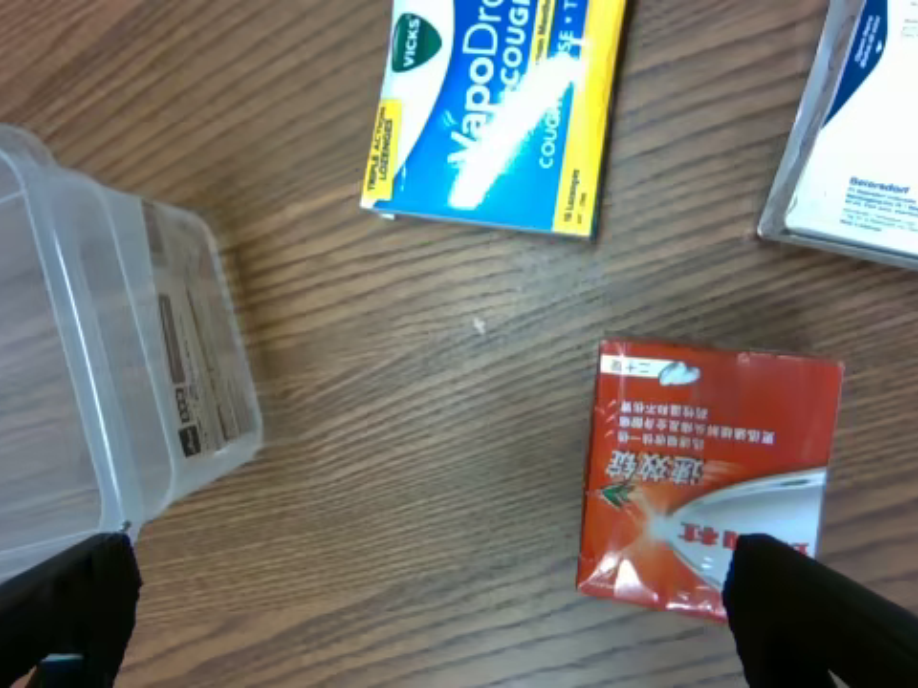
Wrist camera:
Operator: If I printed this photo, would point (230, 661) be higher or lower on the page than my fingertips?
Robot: lower
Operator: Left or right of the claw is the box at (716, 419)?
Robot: right
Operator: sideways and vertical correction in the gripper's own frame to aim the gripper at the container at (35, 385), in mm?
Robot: 192 left / 74 down
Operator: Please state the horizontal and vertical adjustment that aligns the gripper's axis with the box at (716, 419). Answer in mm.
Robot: 91 right / 32 down
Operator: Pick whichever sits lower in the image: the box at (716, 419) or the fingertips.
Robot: the fingertips
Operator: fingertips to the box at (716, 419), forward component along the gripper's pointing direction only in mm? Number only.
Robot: 95
